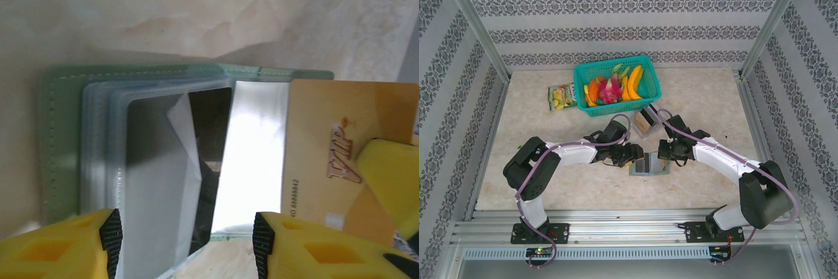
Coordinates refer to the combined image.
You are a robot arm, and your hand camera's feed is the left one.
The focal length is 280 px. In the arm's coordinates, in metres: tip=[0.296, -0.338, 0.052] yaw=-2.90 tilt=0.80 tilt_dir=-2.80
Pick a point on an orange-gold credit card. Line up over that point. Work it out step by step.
Orange-gold credit card: at (325, 155)
Spot straight below the gripper: (152, 199)
Gap right in the picture ≈ 0.090 m
Gap up in the picture ≈ -0.005 m (as if seen from straight overhead; perspective puts the point's pixel above the landing spot)
Picture right, in the arm's axes = (cos(yaw), sin(yaw)) = (cos(-2.90), sin(-2.90)) = (-0.971, -0.239)
Picture up, in the arm's axes = (-sin(yaw), cos(yaw)) = (0.239, -0.971)
Move = gap right × picture right + gap up × picture up = 0.090 × (-0.971, -0.239) + (-0.005) × (0.239, -0.971) = (-0.089, -0.017) m
New position = tip + move = (0.296, -0.338) + (-0.089, -0.017) = (0.207, -0.355) m
Length of the move = √((-0.089)² + (-0.017)²) = 0.091 m
Lined up already (within 0.02 m)? 0.091 ≥ 0.02, so no
